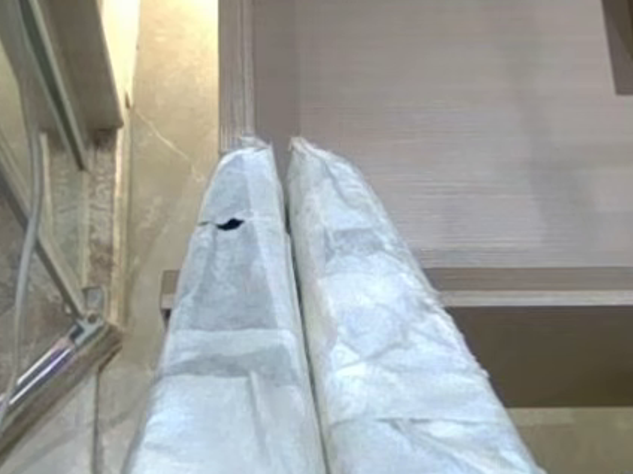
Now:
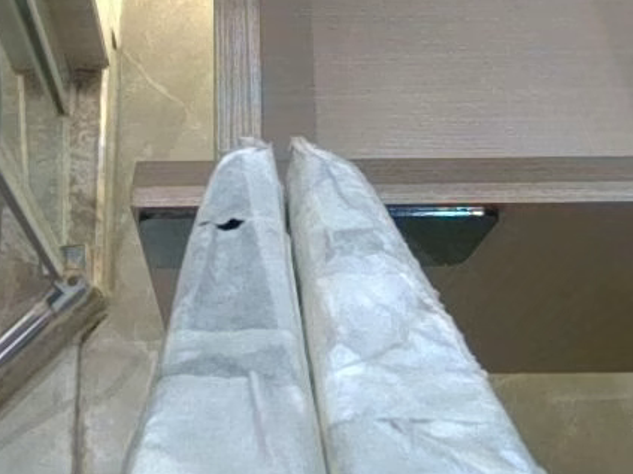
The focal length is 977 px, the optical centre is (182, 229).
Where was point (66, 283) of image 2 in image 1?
[86, 321]
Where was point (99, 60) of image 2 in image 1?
[114, 120]
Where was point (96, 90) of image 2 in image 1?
[112, 147]
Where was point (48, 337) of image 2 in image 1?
[71, 368]
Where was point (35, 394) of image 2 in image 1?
[58, 417]
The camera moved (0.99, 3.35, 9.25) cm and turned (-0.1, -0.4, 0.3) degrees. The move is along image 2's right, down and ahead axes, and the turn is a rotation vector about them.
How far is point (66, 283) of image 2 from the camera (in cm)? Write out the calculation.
In image 1: (86, 321)
Lens distortion: small
Corrected for the turn = (86, 321) rotated by (0.1, 0.4, -0.3) degrees = (93, 320)
Disparity in y = 320 - 283 = 37 px
Pixels from centre = 320 - 229 = 91 px
Depth = (focal length * move down - pixels from centre * move ahead) / disparity = (977 * 3.35 - 91 * 9.25) / 37 = (3272.95 - 841.75) / 37 = 2431.2 / 37 = 65.7 cm
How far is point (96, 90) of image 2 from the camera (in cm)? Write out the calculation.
In image 1: (112, 147)
Lens distortion: small
Corrected for the turn = (112, 147) rotated by (0.1, 0.4, -0.3) degrees = (118, 146)
Disparity in y = 146 - 90 = 56 px
Pixels from centre = 146 - 229 = -83 px
Depth = (focal length * move down - pixels from centre * move ahead) / disparity = (977 * 3.35 - (-83) * 9.25) / 56 = (3272.95 - (-767.75)) / 56 = 4040.7 / 56 = 72.2 cm
